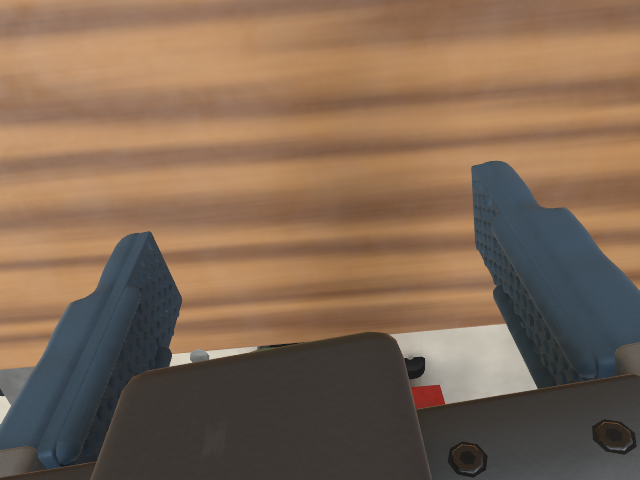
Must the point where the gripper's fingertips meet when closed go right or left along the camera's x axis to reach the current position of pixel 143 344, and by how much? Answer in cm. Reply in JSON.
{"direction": "left", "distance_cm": 4.5}

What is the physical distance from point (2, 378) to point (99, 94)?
1514 millimetres

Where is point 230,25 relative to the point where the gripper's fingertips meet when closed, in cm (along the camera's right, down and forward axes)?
(-6.0, -14.7, 19.7)

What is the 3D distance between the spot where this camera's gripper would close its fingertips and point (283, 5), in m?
0.249

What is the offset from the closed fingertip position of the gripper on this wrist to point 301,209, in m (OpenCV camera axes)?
(-0.015, -0.025, 0.280)

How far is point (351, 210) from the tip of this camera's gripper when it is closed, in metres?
0.284

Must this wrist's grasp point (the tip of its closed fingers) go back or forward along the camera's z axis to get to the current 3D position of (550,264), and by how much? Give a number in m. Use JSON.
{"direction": "back", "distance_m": 0.053}

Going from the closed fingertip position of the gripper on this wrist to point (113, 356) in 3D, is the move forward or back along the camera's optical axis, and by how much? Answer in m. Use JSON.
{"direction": "back", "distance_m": 0.044}

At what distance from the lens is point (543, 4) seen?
355mm

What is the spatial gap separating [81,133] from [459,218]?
12.36 inches

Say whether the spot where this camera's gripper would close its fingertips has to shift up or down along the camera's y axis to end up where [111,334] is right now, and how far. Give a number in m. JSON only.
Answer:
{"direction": "down", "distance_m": 0.022}

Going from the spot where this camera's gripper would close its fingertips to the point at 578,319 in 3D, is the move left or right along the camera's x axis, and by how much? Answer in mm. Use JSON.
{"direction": "right", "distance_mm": 47}

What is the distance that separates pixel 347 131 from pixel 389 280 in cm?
15.4

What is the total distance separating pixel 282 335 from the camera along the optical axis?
1.698 feet

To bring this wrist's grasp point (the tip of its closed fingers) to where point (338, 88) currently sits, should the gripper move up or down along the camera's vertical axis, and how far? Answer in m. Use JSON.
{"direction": "up", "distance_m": 0.111}

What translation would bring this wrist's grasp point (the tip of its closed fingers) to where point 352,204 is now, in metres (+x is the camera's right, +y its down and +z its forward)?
(0.029, -0.029, 0.279)

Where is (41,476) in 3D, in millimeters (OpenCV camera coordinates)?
(-41, 35, 76)

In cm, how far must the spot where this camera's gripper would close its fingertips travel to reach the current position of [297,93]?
25.0

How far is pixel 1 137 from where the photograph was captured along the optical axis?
39.4cm

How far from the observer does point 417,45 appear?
367mm
